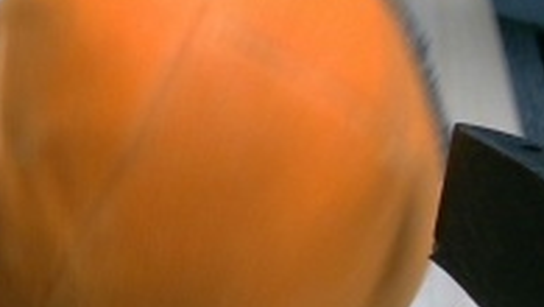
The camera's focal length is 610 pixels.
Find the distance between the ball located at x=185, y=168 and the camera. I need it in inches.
4 inches

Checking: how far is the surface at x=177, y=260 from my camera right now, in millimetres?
94 millimetres

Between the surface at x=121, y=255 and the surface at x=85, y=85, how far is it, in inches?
1 inch

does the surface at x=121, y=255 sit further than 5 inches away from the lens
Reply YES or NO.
NO

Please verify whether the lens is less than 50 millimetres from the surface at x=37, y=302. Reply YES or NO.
NO

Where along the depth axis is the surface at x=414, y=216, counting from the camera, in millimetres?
102 millimetres

